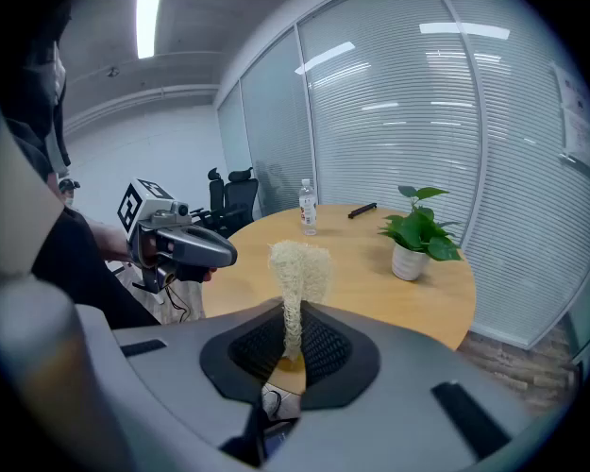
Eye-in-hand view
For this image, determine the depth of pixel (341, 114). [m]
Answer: About 0.79 m.
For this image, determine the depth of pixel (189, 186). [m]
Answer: About 2.17 m.
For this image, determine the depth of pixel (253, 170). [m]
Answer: About 1.95 m.
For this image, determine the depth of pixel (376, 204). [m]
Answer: About 0.81 m.
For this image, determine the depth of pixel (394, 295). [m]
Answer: About 0.27 m.
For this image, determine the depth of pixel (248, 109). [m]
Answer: About 1.47 m.
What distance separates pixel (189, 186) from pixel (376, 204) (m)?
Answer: About 2.87 m apart.
